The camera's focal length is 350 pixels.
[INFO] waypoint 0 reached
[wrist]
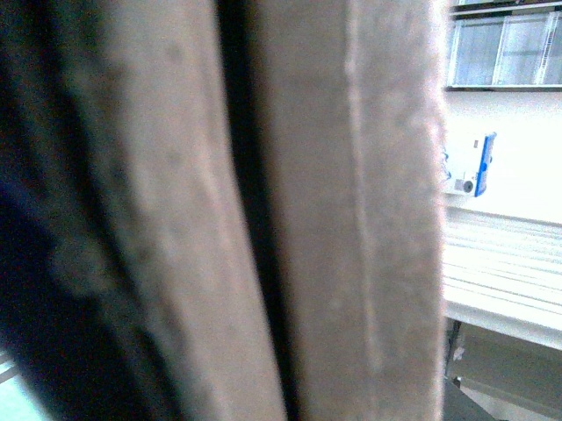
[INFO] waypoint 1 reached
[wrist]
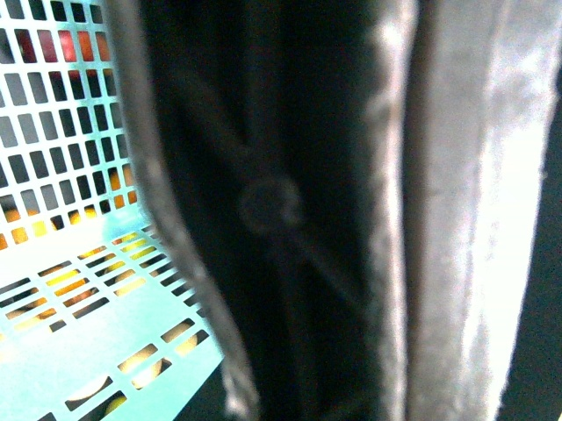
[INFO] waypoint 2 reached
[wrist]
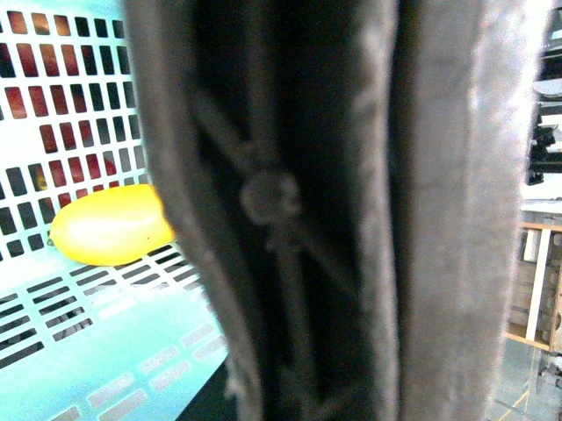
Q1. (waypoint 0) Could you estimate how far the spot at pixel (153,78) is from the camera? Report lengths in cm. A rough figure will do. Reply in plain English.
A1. Maybe 6 centimetres.

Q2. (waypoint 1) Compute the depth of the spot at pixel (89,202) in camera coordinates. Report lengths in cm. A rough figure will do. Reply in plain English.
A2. Somewhere near 28 centimetres.

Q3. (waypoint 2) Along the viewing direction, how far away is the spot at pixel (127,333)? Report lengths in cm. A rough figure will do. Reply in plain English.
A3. 23 centimetres, roughly.

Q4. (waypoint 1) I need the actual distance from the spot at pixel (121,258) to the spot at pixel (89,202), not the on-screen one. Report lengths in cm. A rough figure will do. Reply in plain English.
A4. About 5 centimetres, straight-line.

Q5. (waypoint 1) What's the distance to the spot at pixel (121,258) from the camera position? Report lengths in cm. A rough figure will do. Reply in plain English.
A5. The spot at pixel (121,258) sits about 28 centimetres away.

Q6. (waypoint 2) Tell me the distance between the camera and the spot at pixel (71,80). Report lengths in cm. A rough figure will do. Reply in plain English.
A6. About 25 centimetres from the camera.

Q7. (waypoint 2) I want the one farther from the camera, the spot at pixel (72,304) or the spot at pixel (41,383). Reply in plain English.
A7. The spot at pixel (72,304) sits farther back.

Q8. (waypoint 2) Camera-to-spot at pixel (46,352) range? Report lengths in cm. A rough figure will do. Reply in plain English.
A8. Maybe 21 centimetres.

